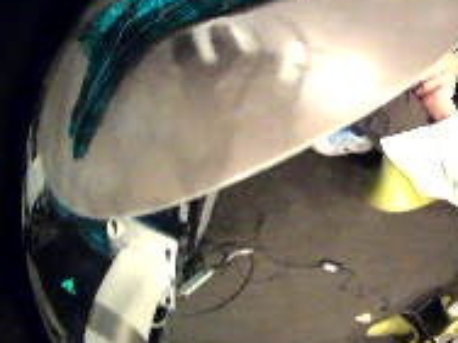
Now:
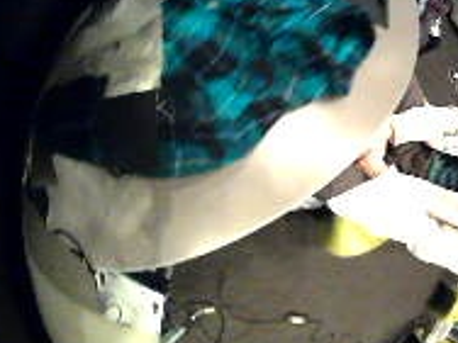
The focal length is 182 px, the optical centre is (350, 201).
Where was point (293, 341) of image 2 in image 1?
[322, 287]
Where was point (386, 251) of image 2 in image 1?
[432, 212]
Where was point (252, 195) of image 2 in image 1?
[267, 113]
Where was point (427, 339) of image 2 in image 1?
[451, 308]
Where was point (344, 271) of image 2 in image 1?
[385, 225]
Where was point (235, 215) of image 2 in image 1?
[243, 141]
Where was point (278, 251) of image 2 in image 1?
[320, 198]
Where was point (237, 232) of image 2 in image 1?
[247, 166]
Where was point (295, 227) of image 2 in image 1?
[342, 174]
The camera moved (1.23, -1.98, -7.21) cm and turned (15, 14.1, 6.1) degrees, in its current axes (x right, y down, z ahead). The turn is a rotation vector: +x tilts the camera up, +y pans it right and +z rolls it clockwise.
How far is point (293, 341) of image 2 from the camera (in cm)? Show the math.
Same point in image 1: (322, 287)
Lens distortion: too large to triangulate
Estimated depth ≈ 115.2 cm
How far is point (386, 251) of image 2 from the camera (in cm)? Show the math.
Same point in image 1: (432, 212)
Lens distortion: small
Corrected for the turn = (432, 212) rotated by (-15, -14.1, -6.1) degrees = (388, 253)
Shift in x = 388 − 386 = 2 px, too small to triangulate
Estimated depth ≈ 150.8 cm
